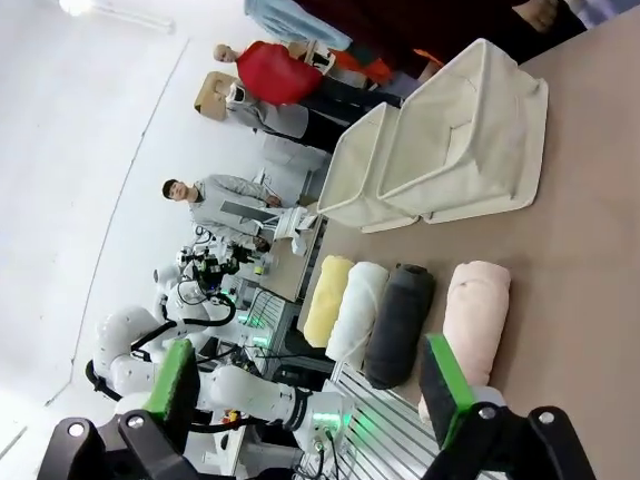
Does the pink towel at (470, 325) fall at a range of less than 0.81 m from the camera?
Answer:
yes
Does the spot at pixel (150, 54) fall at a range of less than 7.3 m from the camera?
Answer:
yes
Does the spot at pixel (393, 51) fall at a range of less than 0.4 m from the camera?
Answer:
no
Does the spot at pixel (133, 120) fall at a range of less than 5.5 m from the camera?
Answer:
yes
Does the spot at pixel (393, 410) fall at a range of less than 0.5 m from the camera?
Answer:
no
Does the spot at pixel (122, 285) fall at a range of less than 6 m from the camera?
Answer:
yes
